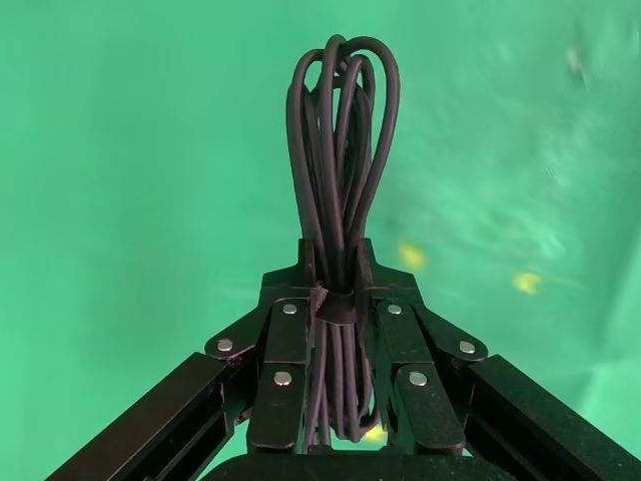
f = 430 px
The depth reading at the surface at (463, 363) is 10.3 centimetres.
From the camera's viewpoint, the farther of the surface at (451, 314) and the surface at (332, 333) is the surface at (451, 314).
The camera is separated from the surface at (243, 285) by 28.2 centimetres.
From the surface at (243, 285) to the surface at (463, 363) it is 19.9 centimetres.
